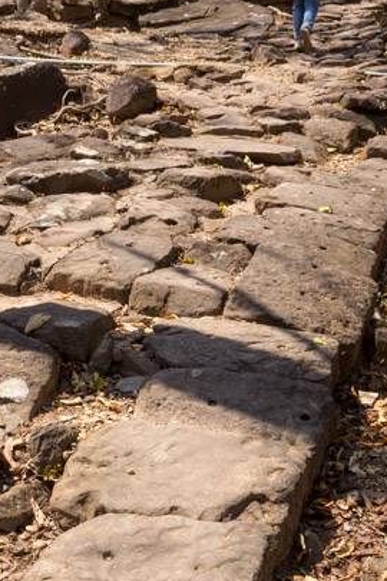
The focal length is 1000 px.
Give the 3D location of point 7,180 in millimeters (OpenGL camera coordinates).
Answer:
(-1113, 662, -5992)

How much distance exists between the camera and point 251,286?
437cm

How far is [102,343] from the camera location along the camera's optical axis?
390 cm

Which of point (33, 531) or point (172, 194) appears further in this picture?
point (172, 194)

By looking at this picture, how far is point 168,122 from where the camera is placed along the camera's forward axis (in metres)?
7.30

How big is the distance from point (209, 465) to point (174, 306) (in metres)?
1.32

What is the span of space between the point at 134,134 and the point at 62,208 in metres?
1.81

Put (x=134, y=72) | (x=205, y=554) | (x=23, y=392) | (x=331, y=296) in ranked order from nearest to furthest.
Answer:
(x=205, y=554) < (x=23, y=392) < (x=331, y=296) < (x=134, y=72)

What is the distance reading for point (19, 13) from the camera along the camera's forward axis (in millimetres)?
13321

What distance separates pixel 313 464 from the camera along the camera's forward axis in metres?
3.22

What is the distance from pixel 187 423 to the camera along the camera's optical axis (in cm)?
333

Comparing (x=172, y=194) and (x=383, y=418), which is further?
(x=172, y=194)

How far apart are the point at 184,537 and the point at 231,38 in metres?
10.8

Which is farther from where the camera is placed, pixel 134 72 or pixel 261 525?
pixel 134 72

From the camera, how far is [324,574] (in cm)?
295

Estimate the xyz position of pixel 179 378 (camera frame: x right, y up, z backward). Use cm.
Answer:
(-5, -31, -360)

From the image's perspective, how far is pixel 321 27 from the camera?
508 inches

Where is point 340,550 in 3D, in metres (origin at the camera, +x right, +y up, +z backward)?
(0.45, -0.79, -3.06)

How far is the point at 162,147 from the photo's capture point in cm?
685

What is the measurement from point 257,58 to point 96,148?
436cm

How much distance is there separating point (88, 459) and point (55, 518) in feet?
0.76

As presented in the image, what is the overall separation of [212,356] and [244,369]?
15 cm

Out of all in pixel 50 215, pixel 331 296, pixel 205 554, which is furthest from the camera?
pixel 50 215
